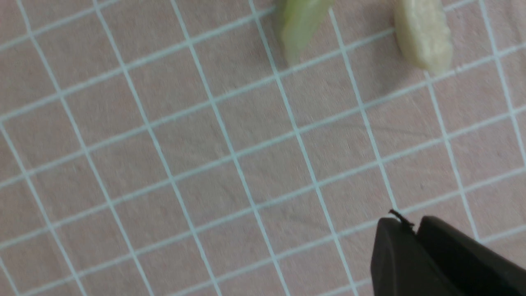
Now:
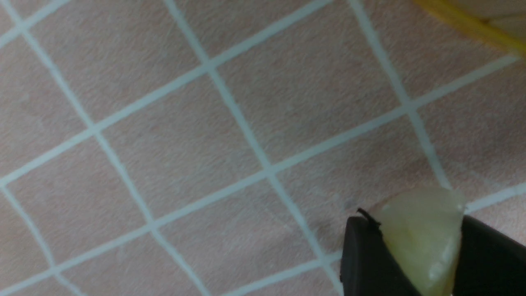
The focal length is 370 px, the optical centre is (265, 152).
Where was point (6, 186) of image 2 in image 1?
out of view
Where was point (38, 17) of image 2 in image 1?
out of view
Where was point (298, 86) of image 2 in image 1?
out of view
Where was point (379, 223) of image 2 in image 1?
on the gripper
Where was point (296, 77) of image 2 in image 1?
out of view
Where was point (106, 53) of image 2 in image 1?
out of view
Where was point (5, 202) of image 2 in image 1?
out of view
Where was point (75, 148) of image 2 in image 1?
out of view
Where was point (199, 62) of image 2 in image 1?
out of view
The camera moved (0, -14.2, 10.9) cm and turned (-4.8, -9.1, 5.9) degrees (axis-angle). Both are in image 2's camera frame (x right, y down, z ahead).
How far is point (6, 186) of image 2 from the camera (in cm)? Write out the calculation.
In image 1: out of view, so can't triangulate
Estimated depth ~ 14.4 cm
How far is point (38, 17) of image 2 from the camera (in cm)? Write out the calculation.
In image 1: out of view, so can't triangulate
Estimated depth ~ 12.3 cm
